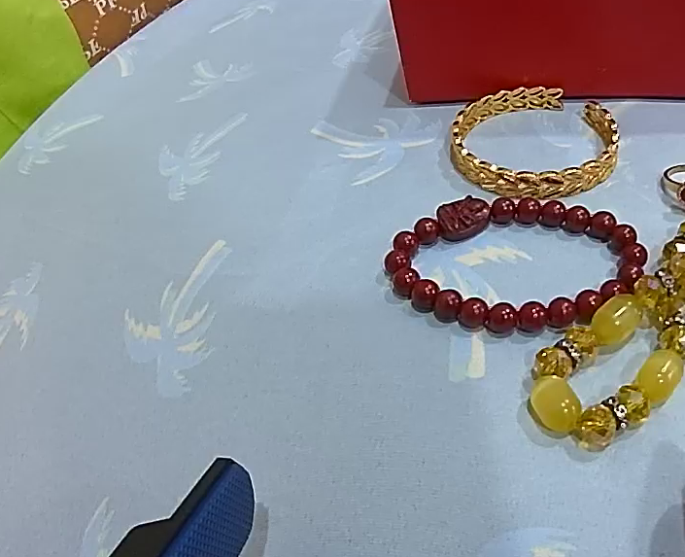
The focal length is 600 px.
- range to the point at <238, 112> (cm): 26.3
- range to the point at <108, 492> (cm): 14.6
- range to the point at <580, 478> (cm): 11.6
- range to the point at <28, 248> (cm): 23.3
